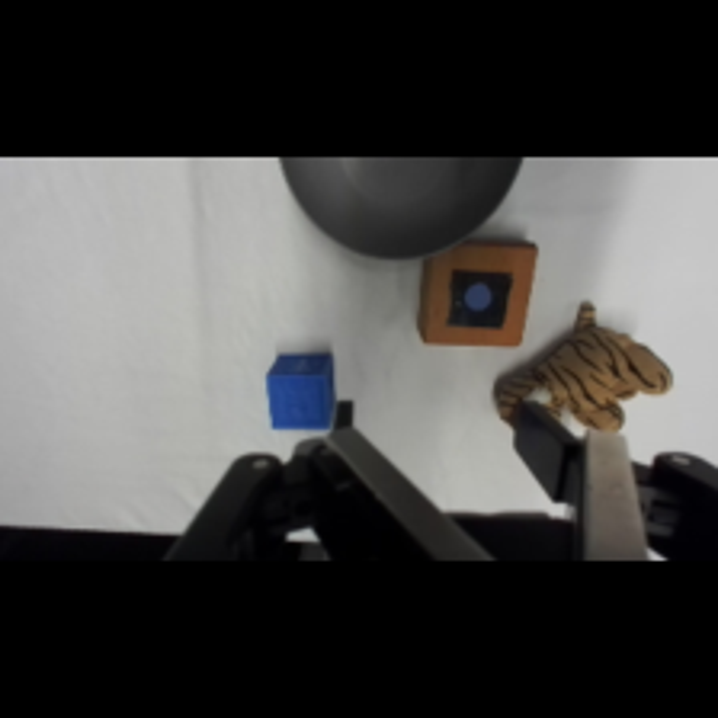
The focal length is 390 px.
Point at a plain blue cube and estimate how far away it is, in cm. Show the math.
Pixel: (299, 386)
Edges: (301, 357), (301, 427)
Span in the image = 427 − 357 = 70 px
True span ≈ 6.9 cm
Distance = focal length × true span ÷ span in the image = 390 × 6.9 ÷ 70 = 38.4 cm
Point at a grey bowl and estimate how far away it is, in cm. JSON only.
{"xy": [386, 206], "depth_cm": 34.4}
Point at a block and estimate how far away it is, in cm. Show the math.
Pixel: (475, 293)
Edges: (424, 293), (530, 293)
Span in the image = 530 − 424 = 106 px
True span ≈ 9.2 cm
Distance = focal length × true span ÷ span in the image = 390 × 9.2 ÷ 106 = 33.8 cm
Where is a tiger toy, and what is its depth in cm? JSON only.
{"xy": [594, 370], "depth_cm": 33.8}
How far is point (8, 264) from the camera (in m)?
0.377
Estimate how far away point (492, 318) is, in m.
0.345
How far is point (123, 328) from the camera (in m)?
0.397
